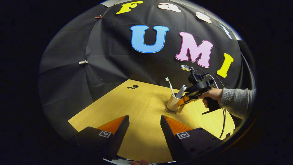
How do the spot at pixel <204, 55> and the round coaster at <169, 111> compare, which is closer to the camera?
round coaster at <169, 111>
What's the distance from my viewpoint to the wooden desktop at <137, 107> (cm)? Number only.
43
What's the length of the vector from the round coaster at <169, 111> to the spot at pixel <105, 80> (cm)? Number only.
73
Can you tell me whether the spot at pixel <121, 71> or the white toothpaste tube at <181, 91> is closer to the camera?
white toothpaste tube at <181, 91>
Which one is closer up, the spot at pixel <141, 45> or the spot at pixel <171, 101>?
spot at pixel <171, 101>
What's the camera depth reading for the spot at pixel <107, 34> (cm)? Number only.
54
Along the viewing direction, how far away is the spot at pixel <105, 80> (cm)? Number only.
74
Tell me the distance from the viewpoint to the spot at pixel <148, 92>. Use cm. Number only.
63
